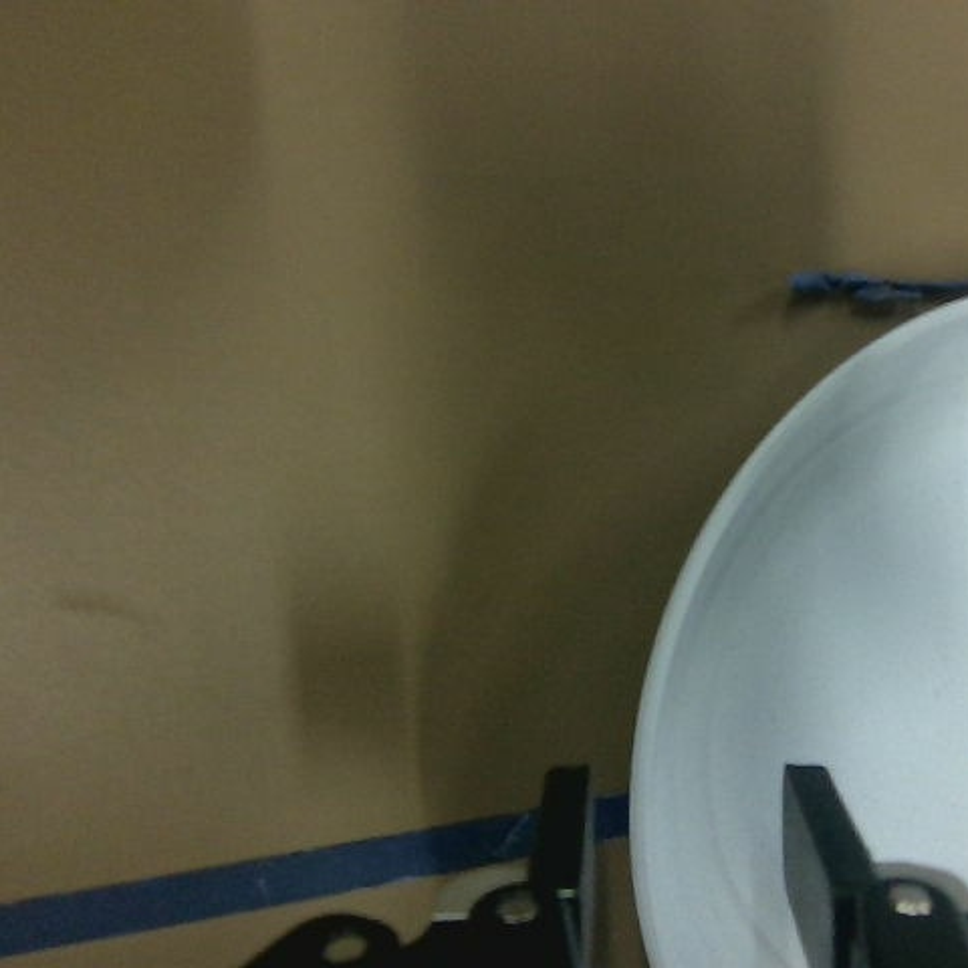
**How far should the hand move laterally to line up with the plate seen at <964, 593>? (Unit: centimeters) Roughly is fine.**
Something like 7 centimeters right.

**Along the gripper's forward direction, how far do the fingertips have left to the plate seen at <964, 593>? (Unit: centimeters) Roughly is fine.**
Roughly 6 centimeters ahead of the tips.

